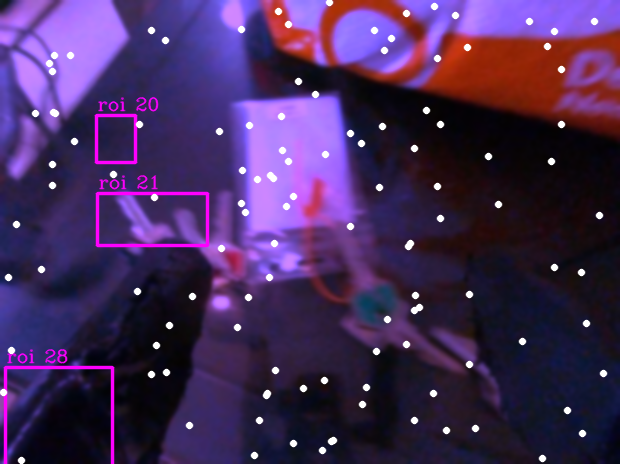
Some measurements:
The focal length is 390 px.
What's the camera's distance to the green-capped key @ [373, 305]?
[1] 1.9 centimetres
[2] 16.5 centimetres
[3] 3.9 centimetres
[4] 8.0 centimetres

[2]

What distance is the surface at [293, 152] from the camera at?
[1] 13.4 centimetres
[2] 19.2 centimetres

[2]

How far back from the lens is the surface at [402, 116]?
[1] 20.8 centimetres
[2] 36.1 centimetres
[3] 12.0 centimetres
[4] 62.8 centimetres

[1]

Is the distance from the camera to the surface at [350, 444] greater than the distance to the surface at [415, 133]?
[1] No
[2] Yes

[1]

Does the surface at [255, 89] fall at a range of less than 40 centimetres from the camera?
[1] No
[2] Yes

[2]

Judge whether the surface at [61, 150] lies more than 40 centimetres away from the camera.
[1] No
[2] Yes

[1]

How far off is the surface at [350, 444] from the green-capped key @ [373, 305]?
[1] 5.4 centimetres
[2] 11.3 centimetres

[1]

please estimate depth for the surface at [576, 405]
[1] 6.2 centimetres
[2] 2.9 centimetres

[1]

